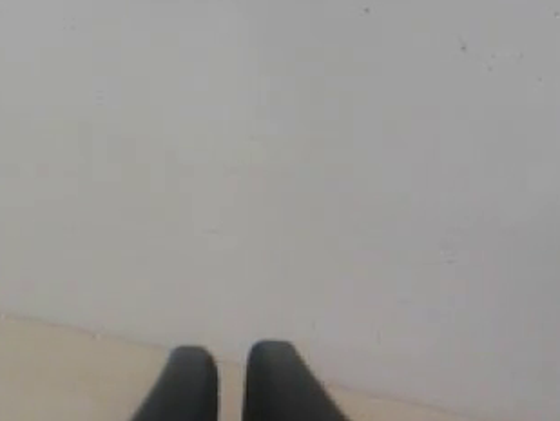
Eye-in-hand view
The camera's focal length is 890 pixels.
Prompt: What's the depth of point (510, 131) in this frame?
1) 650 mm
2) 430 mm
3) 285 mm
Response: 1

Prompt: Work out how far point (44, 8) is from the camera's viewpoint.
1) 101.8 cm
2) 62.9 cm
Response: 2

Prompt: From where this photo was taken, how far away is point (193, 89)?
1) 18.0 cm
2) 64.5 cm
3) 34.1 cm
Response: 2

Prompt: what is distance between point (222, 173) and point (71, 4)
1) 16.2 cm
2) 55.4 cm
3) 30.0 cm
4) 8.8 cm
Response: 1

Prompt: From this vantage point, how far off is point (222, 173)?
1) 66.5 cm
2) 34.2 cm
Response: 1

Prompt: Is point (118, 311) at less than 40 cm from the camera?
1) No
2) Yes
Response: 1

